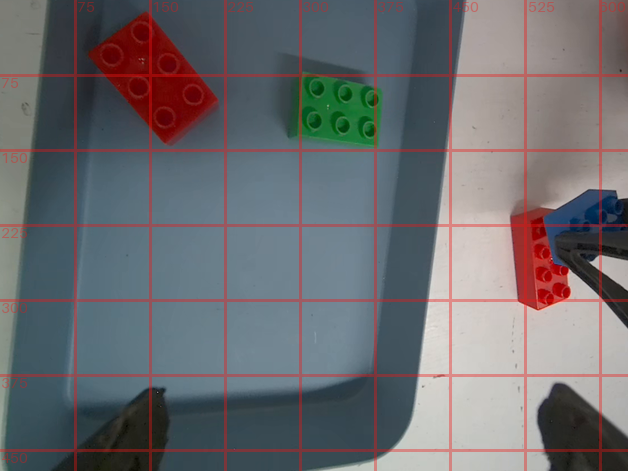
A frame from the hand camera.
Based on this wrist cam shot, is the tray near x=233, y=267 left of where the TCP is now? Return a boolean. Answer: true
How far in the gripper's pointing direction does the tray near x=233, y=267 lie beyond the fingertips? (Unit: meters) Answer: 0.110 m
